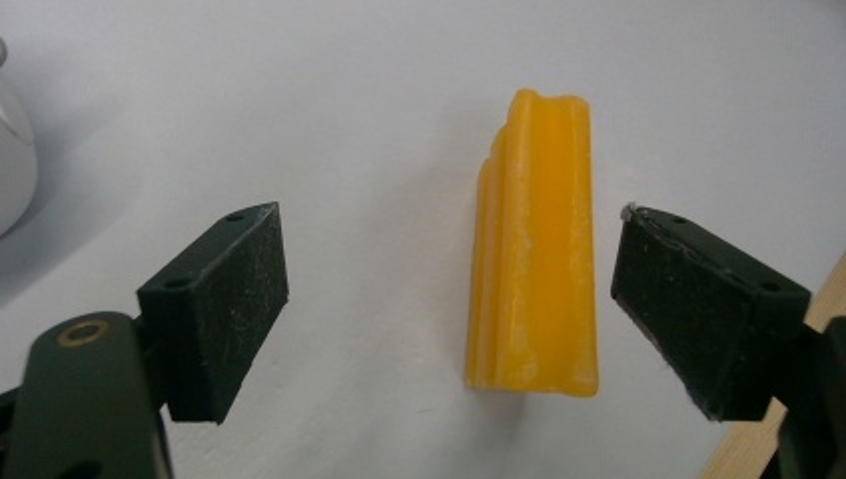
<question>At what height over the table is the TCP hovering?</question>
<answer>98 mm</answer>
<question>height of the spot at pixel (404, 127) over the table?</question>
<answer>0 mm</answer>
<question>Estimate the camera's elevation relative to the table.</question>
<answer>197 mm</answer>
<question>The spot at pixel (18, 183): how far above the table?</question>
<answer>31 mm</answer>
